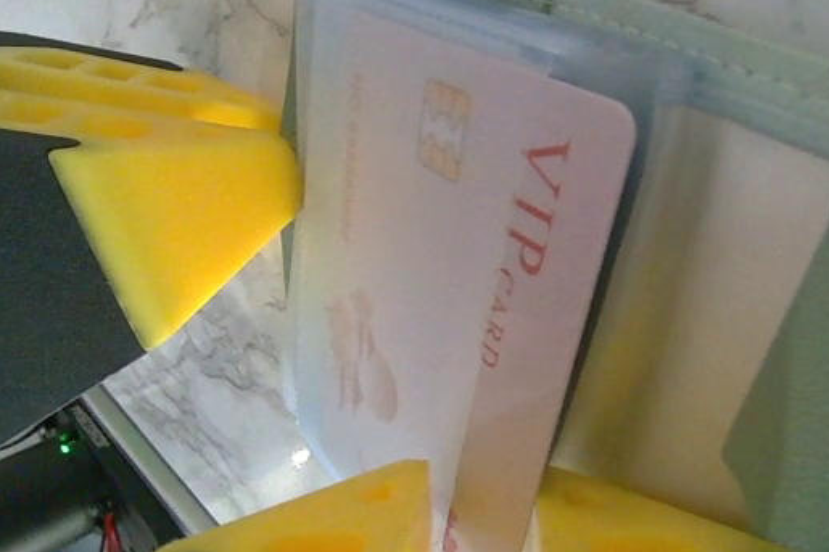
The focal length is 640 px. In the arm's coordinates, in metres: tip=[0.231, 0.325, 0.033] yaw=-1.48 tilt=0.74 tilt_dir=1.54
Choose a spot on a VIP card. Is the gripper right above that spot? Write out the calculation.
VIP card: pixel (459, 293)
Spot straight below the gripper: (478, 494)
Offset right in the picture ≈ -0.004 m
Offset up in the picture ≈ 0.031 m
Picture right, in the arm's axes = (cos(yaw), sin(yaw)) = (cos(-1.48), sin(-1.48)) = (0.091, -0.996)
Picture up, in the arm's axes = (-sin(yaw), cos(yaw)) = (0.996, 0.091)
Move = offset right × picture right + offset up × picture up = -0.004 × (0.091, -0.996) + 0.031 × (0.996, 0.091) = (0.031, 0.007) m
New position = tip + move = (0.231, 0.325) + (0.031, 0.007) = (0.262, 0.332) m
Distance to move = √(0.031² + 0.007²) = 0.032 m
Lined up (within 0.02 m)? 0.032 ≥ 0.02, so no
